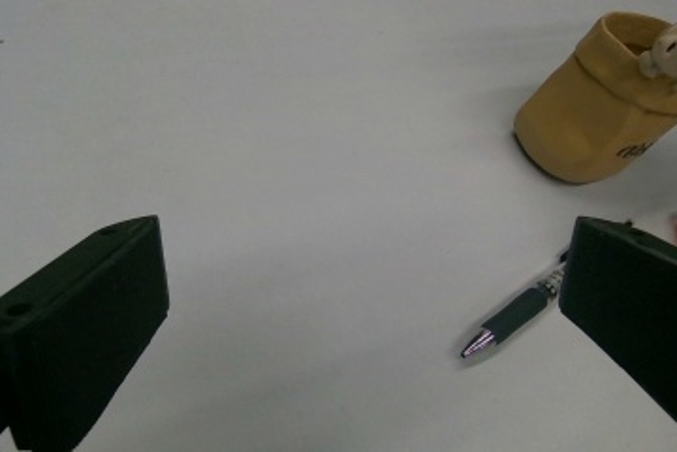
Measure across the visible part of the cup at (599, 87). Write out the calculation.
Physical size ~ 6.9 cm
Edges: (566, 58), (657, 140)
Size in the image = sqrt((657 - 566)**2 + (140 - 58)**2) = 122 px
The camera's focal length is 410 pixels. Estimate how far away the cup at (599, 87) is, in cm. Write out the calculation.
Distance from the camera = focal length * physical size / size in the image = 410 * 6.9 / 122 = 23.2 cm
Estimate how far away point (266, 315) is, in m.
0.17
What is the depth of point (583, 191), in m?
0.26
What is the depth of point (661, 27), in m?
0.23
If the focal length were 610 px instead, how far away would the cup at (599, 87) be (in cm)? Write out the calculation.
Distance from the camera = focal length * physical size / size in the image = 610 * 6.9 / 122 = 34.5 cm
